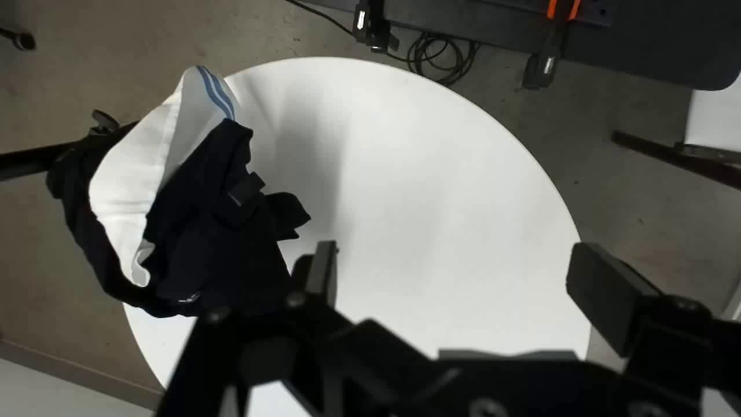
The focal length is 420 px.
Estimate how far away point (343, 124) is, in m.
0.687
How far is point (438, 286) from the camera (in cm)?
71.9
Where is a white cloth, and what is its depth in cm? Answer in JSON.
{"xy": [140, 163], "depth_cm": 49.5}
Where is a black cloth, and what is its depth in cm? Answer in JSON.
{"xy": [217, 225], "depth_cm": 47.6}
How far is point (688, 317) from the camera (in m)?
0.111
